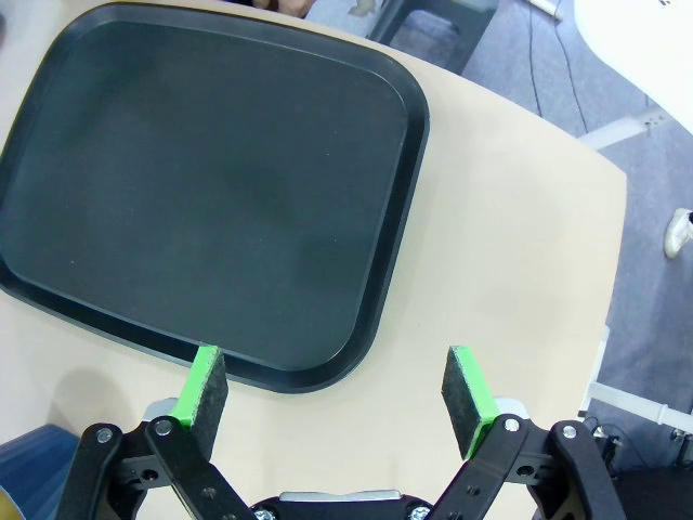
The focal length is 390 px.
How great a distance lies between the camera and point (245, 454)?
272 millimetres

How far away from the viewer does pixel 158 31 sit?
0.855ft

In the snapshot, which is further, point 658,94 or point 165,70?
point 658,94

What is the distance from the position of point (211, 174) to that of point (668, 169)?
6.746ft

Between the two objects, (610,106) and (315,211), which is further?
(610,106)

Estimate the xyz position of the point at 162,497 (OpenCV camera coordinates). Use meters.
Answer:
(-0.153, 0.190, 0.261)

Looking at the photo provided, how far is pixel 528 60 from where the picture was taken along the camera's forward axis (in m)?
1.291

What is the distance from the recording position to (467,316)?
300 mm

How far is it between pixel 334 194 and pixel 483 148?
134 mm

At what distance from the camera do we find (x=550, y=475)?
0.090 metres

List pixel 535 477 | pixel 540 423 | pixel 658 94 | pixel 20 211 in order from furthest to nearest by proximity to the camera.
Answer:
pixel 658 94, pixel 540 423, pixel 20 211, pixel 535 477

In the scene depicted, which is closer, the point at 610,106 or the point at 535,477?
the point at 535,477

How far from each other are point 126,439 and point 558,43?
1.868 meters

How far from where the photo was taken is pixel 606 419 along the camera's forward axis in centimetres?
132.8

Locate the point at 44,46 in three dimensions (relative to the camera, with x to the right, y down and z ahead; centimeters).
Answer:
(-28.7, -21.2, 24.3)

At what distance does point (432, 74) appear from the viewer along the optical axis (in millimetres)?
299

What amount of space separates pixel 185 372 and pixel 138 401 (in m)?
0.049

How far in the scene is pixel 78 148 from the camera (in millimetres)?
252

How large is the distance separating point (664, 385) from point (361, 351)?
193.1 centimetres

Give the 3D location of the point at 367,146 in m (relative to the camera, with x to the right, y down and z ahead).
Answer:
(0.015, -0.092, 0.285)

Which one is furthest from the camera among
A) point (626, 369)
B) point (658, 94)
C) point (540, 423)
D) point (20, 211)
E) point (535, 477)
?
point (626, 369)

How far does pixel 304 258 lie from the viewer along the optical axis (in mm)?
278
